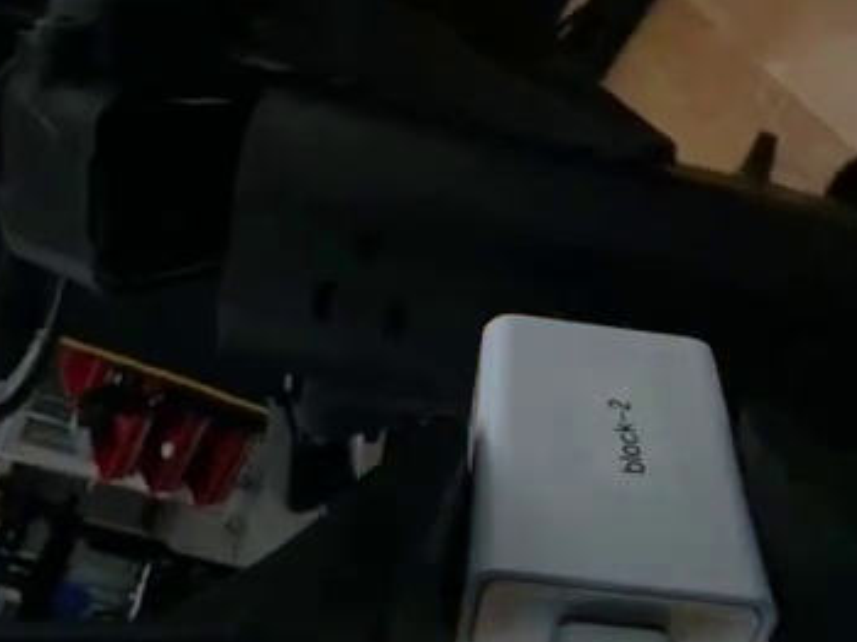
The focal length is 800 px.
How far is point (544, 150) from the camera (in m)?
0.153
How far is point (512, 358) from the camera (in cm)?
10.8
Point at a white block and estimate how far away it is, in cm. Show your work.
Location: (603, 498)
Endpoints: (474, 500), (750, 519)
Apparent size = sqrt((750 - 474)^2 + (519 - 500)^2) = 277 px
True size ≈ 3.1 cm
Depth = focal length * true size / apparent size = 800 * 3.1 / 277 = 9.0 cm
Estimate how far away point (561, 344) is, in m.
0.111
